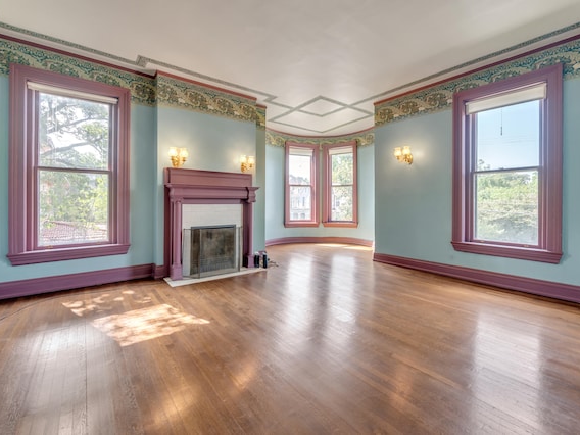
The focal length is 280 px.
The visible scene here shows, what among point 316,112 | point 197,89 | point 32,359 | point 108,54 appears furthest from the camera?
point 316,112

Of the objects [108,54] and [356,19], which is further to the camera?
[108,54]

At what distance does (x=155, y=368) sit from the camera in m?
2.11

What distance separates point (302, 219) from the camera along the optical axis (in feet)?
28.6

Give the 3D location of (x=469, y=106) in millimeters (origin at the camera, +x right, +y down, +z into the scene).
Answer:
(2851, -1761, 4428)

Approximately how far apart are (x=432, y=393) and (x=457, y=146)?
401 cm

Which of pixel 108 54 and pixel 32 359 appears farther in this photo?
pixel 108 54

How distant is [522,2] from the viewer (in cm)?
286

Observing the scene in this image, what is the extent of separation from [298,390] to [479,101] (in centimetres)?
478

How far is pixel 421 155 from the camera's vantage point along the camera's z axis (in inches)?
200

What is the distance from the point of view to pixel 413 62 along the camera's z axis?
413 centimetres

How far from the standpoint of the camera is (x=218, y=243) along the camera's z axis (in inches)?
195

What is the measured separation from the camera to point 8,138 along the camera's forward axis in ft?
11.9

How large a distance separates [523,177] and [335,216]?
5.10m

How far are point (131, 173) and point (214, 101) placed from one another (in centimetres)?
186

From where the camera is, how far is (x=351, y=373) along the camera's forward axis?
79.1 inches

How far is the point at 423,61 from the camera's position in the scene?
4.10 metres

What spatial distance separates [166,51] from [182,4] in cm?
108

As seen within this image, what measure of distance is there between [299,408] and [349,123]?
21.9 ft

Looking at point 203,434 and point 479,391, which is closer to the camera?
point 203,434

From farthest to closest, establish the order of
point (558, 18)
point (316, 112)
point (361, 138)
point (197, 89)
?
point (361, 138) → point (316, 112) → point (197, 89) → point (558, 18)

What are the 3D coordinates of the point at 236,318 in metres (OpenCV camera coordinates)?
(-0.56, 1.07, 3.03)

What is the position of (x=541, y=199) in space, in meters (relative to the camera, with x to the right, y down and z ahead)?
(3.39, -0.24, 3.72)
